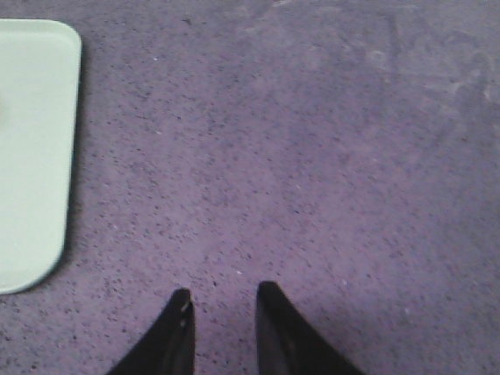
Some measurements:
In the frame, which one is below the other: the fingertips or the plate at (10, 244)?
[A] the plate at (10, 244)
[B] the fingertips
B

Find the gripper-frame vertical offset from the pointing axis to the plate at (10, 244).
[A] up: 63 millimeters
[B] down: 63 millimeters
B

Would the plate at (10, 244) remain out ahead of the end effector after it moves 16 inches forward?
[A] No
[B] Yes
A

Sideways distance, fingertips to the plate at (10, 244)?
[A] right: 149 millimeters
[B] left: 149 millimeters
B

